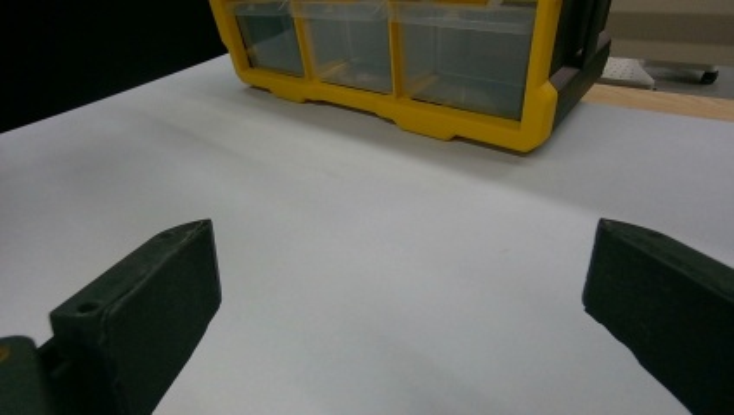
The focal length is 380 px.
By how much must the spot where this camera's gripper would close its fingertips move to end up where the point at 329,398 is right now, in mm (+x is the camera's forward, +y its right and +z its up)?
(47, -24, -75)

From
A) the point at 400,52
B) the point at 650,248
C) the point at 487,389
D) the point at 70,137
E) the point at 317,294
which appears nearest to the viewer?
the point at 650,248

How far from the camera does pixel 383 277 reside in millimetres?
210

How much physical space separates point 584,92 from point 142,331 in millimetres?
362

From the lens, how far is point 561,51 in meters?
0.27

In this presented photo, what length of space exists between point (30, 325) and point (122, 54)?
0.91 metres

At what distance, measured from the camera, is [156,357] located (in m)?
0.07

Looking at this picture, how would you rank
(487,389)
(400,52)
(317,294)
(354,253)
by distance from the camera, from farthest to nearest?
1. (400,52)
2. (354,253)
3. (317,294)
4. (487,389)

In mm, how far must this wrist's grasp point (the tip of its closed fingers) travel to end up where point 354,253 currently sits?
118

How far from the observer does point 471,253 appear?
215 millimetres

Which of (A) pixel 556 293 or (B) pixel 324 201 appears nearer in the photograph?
(A) pixel 556 293

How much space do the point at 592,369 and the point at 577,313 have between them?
2.8cm

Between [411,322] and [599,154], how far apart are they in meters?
0.20

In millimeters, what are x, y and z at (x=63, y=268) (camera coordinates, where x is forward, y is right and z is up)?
(252, -204, -42)

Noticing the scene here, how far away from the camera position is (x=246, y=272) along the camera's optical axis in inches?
8.93

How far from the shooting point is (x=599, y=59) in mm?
324

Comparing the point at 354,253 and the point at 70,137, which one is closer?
the point at 354,253

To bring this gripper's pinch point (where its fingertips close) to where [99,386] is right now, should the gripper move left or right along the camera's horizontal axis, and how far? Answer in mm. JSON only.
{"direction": "left", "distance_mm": 50}

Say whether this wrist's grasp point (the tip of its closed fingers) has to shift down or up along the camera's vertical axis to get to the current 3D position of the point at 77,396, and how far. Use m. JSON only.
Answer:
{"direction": "down", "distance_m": 0.023}

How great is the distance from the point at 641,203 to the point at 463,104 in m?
0.14

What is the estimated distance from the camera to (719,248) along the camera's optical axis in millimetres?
196

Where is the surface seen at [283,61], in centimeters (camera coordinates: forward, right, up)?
(43.4, -9.6, 16.9)

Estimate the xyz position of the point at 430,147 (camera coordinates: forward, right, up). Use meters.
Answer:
(0.314, 0.053, 0.049)

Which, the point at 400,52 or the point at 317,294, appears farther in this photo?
the point at 400,52

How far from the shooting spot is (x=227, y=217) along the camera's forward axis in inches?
10.81

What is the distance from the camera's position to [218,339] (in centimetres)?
19.1

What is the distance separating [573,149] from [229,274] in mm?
262
